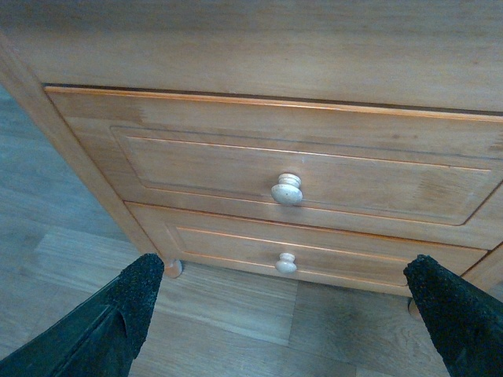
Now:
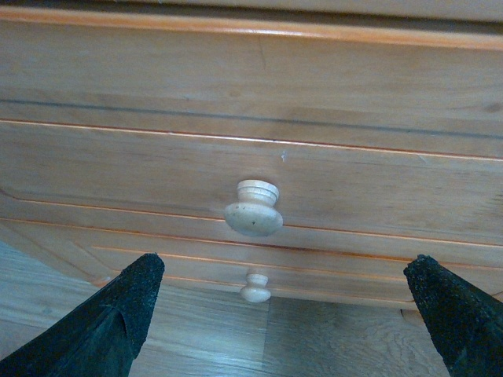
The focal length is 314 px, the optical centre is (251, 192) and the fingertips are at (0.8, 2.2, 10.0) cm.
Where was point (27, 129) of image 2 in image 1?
[176, 144]
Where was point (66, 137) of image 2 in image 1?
[194, 149]
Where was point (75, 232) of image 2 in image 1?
[170, 214]
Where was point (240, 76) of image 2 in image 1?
[283, 122]
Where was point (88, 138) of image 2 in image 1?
[205, 149]
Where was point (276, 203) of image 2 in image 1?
[299, 187]
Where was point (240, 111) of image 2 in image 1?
[282, 137]
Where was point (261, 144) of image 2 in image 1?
[291, 153]
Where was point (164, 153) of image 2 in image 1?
[242, 158]
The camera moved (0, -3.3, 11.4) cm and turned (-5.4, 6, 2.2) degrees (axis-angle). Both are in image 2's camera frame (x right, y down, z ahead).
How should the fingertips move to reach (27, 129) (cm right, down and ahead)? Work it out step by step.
Same point in image 1: (176, 144)
Lens distortion: small
Without the rotation = (176, 144) rotated by (5.4, -6, -2.2) degrees = (136, 115)
Shift in x = 136 - 27 = 109 px
Pixels from centre = 136 - 251 = -115 px
Depth = (focal length * move right - pixels from centre * move ahead) / shift = (314 * 0 - (-115) * 11.4) / 109 = (0 - (-1311)) / 109 = 1311 / 109 = 12.0 cm
Right of the camera ~ -8.7 cm
Down from the camera ~ -2.5 cm
From the fingertips = (right, down, depth) - fingertips = (-8.7, -2.5, 12.0) - (0.8, 2.2, 10.0) = (-9.5, -4.7, 2.0) cm
Between the fingers? no
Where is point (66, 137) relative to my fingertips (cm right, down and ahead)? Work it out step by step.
Same point in image 1: (194, 149)
Lens distortion: small
Without the rotation = (194, 149) rotated by (5.4, -6, -2.2) degrees = (156, 120)
Shift in x = 156 - 66 = 90 px
Pixels from centre = 156 - 251 = -95 px
Depth = (focal length * move right - pixels from centre * move ahead) / shift = (314 * 0 - (-95) * 11.4) / 90 = (0 - (-1083)) / 90 = 1083 / 90 = 12.0 cm
Right of the camera = (x - centre x) * depth / focal length = (66 - 251) * 12.0 / 314 = -7.1 cm
Down from the camera = (y - centre y) * depth / focal length = (137 - 192) * 12.0 / 314 = -2.1 cm
From the fingertips = (right, down, depth) - fingertips = (-7.1, -2.1, 12.0) - (0.8, 2.2, 10.0) = (-7.9, -4.3, 2.0) cm
Between the fingers? no
